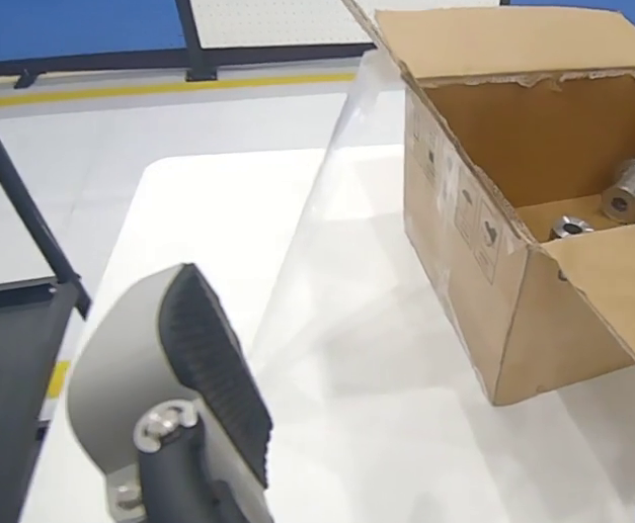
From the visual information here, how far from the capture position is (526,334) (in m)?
0.287

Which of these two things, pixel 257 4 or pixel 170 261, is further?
pixel 257 4

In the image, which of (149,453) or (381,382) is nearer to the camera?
(149,453)

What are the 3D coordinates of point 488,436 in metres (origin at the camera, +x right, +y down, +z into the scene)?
(0.120, 0.126, 0.326)

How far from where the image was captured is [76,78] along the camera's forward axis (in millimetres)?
2623

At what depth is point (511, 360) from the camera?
302 mm

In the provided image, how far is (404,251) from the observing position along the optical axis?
0.494 meters

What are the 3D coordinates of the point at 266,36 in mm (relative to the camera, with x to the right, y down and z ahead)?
(-234, -1072, 2451)

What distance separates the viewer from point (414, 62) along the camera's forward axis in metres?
0.429

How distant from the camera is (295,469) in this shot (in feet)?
1.096

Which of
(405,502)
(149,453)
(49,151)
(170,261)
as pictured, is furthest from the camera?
(49,151)

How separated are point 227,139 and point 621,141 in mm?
1774

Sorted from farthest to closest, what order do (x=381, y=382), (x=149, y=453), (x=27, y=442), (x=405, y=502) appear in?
1. (x=27, y=442)
2. (x=381, y=382)
3. (x=405, y=502)
4. (x=149, y=453)

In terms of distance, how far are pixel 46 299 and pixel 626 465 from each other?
810mm

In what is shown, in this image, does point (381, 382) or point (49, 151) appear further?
point (49, 151)

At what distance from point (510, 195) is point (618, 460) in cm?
29.3

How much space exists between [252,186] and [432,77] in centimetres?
26.9

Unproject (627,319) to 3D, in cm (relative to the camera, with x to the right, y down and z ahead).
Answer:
(13.5, 2.5, 18.8)

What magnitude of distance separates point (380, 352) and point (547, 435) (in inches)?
5.81

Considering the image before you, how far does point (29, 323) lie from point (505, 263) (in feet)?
2.395

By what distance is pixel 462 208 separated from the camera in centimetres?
33.2

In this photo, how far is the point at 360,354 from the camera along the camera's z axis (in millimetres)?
402

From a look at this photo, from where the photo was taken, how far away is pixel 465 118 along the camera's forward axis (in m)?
0.436
